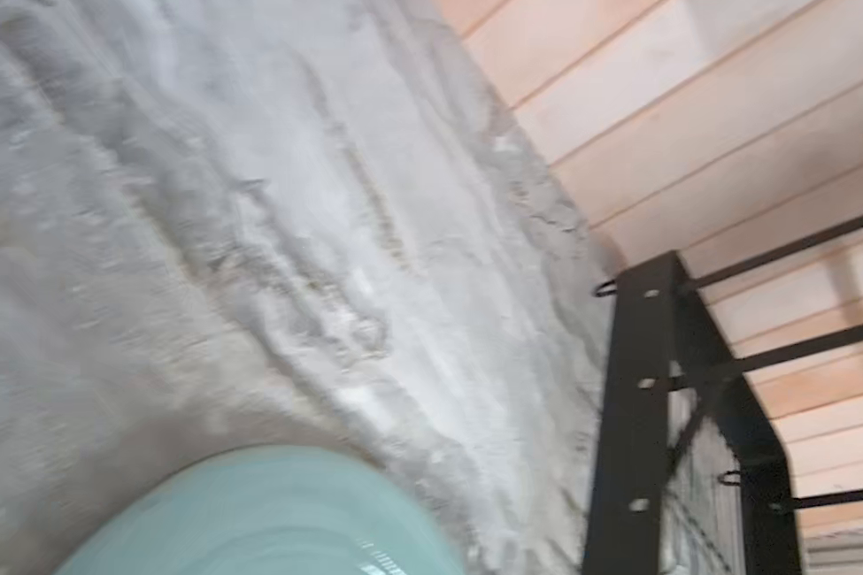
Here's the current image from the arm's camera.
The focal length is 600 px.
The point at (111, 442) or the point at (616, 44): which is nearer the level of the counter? the point at (111, 442)
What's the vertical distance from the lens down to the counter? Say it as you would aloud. twenty-one centimetres
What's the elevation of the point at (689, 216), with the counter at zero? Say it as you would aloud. seven centimetres
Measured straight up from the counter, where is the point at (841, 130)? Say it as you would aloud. twenty centimetres
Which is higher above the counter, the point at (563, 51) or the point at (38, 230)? the point at (563, 51)
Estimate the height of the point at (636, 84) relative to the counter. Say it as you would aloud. eight centimetres
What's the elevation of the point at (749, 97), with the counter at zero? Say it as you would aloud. fifteen centimetres
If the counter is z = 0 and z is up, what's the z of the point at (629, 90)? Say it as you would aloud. eight centimetres
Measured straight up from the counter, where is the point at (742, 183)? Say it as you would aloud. twelve centimetres
